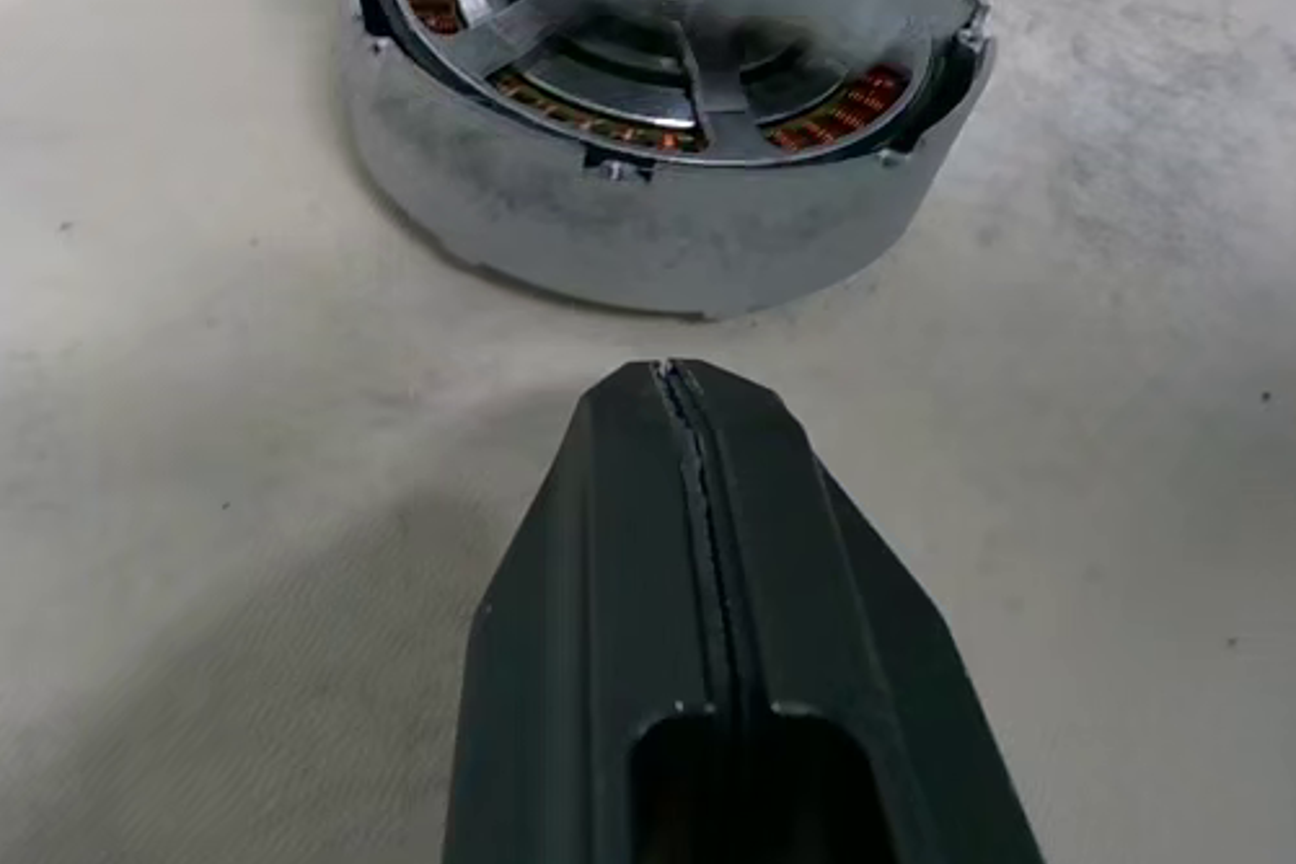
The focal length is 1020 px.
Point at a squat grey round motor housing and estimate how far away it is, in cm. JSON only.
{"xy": [598, 148], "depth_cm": 12.3}
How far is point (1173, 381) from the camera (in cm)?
14.3
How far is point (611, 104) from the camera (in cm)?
13.0
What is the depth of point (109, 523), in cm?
10.9
